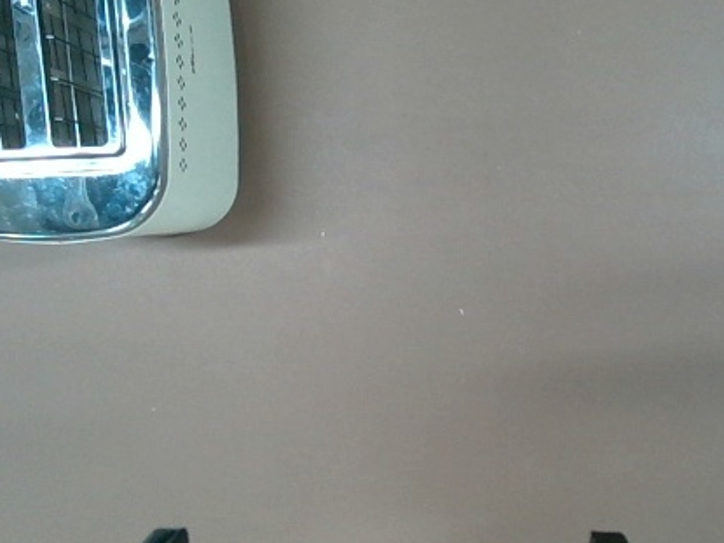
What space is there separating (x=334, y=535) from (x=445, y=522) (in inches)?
4.19

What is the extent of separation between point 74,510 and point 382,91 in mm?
485

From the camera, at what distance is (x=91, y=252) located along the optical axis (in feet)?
2.076

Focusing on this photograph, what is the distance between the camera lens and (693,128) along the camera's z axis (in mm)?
560

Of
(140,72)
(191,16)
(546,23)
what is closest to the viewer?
(140,72)

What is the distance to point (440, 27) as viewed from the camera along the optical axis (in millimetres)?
578

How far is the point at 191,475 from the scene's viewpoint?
0.641 metres

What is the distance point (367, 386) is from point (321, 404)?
0.148 feet

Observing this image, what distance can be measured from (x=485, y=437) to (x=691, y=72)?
36.4 cm

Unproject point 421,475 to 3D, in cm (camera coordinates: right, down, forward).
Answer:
(5.5, 19.0, 61.5)

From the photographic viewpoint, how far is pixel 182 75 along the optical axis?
18.33 inches

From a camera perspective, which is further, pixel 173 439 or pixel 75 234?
pixel 173 439

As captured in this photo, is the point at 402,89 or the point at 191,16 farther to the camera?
the point at 402,89

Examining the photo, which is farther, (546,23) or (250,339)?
(250,339)

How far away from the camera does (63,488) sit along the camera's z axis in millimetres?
657

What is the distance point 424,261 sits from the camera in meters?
0.597

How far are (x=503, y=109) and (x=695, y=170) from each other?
0.571 ft

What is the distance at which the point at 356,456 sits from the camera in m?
0.620

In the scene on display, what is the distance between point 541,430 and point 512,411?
0.108 ft

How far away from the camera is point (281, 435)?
62.7 centimetres

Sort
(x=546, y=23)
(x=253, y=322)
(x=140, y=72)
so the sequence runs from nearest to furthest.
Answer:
1. (x=140, y=72)
2. (x=546, y=23)
3. (x=253, y=322)

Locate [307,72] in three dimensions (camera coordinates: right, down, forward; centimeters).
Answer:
(-4.5, -16.8, 59.5)

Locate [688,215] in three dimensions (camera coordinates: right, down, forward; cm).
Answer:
(28.4, -4.9, 56.6)
